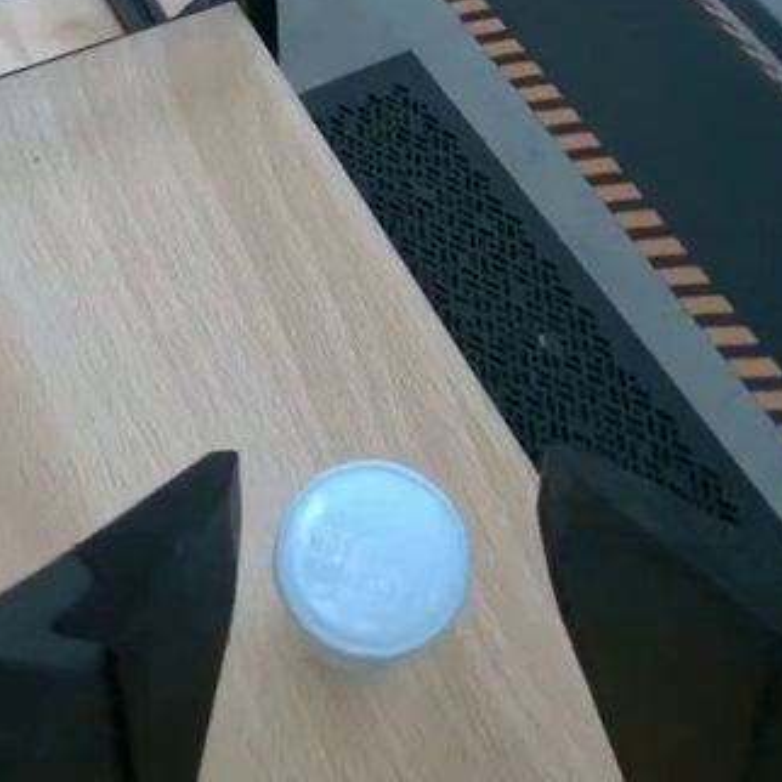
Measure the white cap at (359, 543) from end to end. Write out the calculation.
Physical span ≈ 2.6 cm
Endpoints: (310, 478), (431, 639)
Span in the image = √((431 - 310)² + (639 - 478)²) = 201 px
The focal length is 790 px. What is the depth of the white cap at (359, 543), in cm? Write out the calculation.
Distance from the camera = focal length · physical span / span in the image = 790 · 2.6 / 201 = 10.2 cm
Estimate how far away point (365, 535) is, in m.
0.105
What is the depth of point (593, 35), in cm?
162.1
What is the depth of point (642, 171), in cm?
146.7
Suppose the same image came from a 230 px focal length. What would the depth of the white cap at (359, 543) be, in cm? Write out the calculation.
Distance from the camera = focal length · physical span / span in the image = 230 · 2.6 / 201 = 3.0 cm
